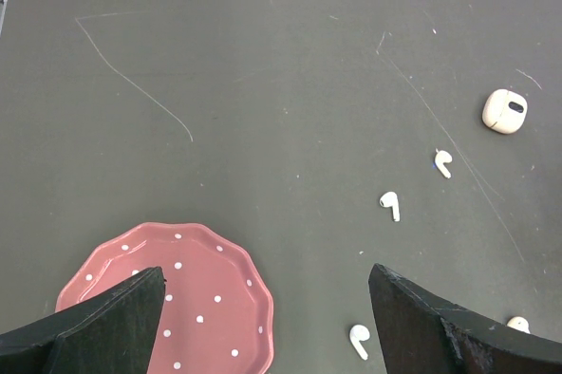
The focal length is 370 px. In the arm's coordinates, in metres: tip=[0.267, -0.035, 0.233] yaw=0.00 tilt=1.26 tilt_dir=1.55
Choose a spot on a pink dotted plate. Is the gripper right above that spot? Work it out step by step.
Pink dotted plate: at (213, 351)
Going straight down, the gripper lands at: (255, 334)
Gap right in the image ≈ -0.039 m
Gap up in the image ≈ -0.014 m
Image right, in the arm's axes = (cos(yaw), sin(yaw)) = (cos(0.00), sin(0.00)) = (1.000, 0.000)
Image up, in the arm's axes = (-sin(yaw), cos(yaw)) = (0.000, 1.000)
Move = gap right × image right + gap up × image up = -0.039 × (1.000, 0.000) + (-0.014) × (0.000, 1.000) = (-0.039, -0.014) m
New position = tip + move = (0.267, -0.035) + (-0.039, -0.014) = (0.228, -0.049) m
Length of the move = √((-0.039)² + (-0.014)²) = 0.041 m
Lined up (within 0.02 m)? 0.041 ≥ 0.02, so no
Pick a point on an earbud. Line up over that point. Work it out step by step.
Earbud: at (389, 198)
Going straight down, the gripper lands at: (255, 334)
Gap right in the image ≈ 0.144 m
Gap up in the image ≈ 0.144 m
Image right, in the arm's axes = (cos(yaw), sin(yaw)) = (cos(0.00), sin(0.00)) = (1.000, 0.000)
Image up, in the arm's axes = (-sin(yaw), cos(yaw)) = (0.000, 1.000)
Move = gap right × image right + gap up × image up = 0.144 × (1.000, 0.000) + 0.144 × (0.000, 1.000) = (0.144, 0.144) m
New position = tip + move = (0.267, -0.035) + (0.144, 0.144) = (0.411, 0.109) m
Length of the move = √(0.144² + 0.144²) = 0.204 m
Lined up already (within 0.02 m)? 0.204 ≥ 0.02, so no
